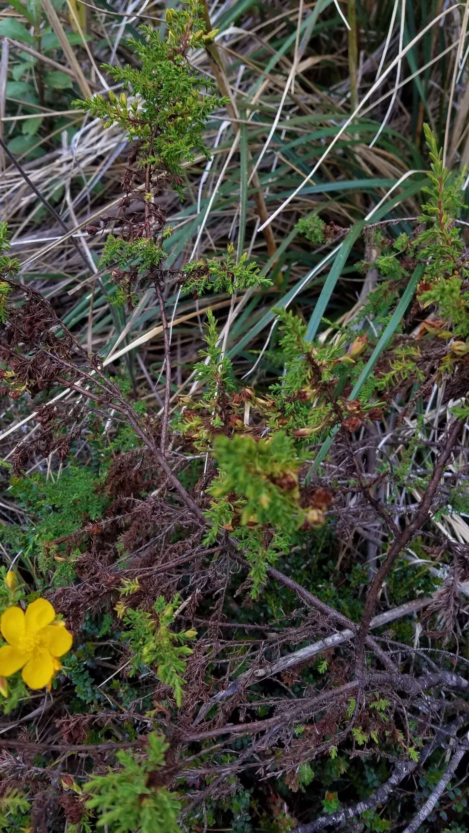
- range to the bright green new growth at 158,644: 36 centimetres
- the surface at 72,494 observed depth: 52 centimetres
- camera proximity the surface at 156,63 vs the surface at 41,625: the surface at 41,625
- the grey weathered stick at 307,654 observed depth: 45 centimetres
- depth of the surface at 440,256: 40 centimetres
